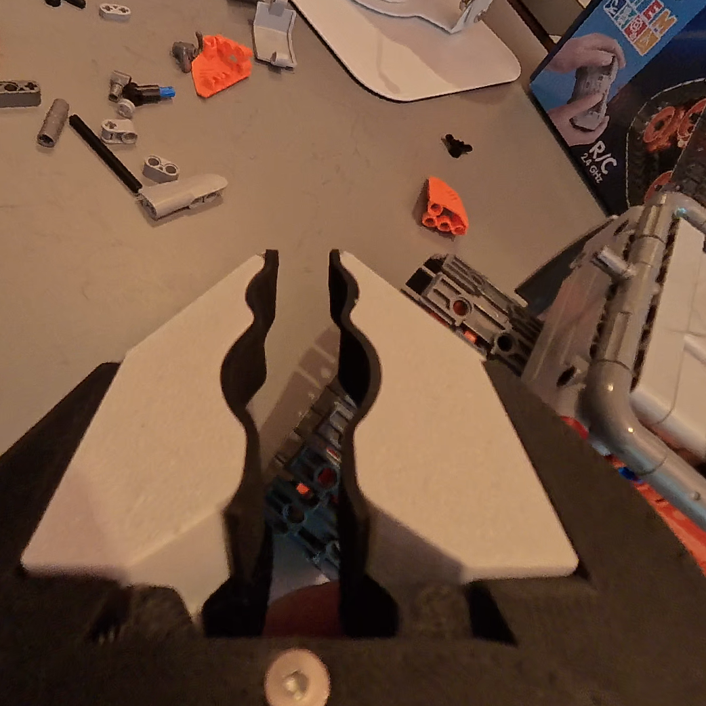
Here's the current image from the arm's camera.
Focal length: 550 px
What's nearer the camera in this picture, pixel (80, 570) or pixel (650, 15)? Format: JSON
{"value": "pixel (80, 570)"}

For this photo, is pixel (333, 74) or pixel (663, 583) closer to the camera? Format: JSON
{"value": "pixel (663, 583)"}

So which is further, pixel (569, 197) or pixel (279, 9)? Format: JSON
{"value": "pixel (569, 197)"}

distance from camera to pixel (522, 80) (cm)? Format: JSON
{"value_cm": 41.2}

